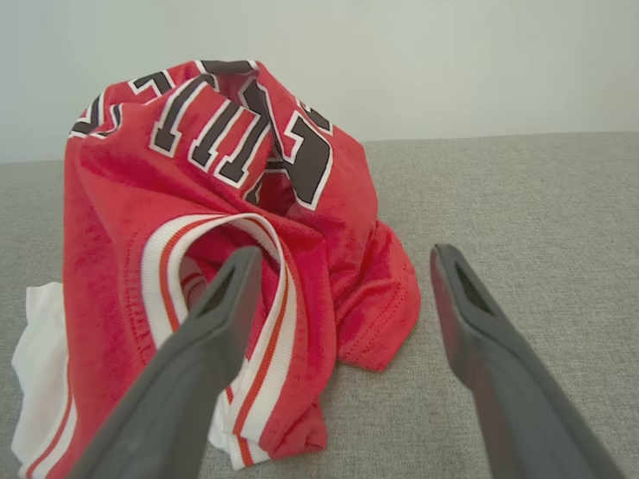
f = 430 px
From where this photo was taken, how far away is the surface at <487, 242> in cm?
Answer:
26.8 centimetres.
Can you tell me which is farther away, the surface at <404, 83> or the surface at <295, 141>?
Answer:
The surface at <404, 83>.
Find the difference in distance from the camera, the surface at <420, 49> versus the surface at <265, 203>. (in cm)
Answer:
34.2 centimetres.
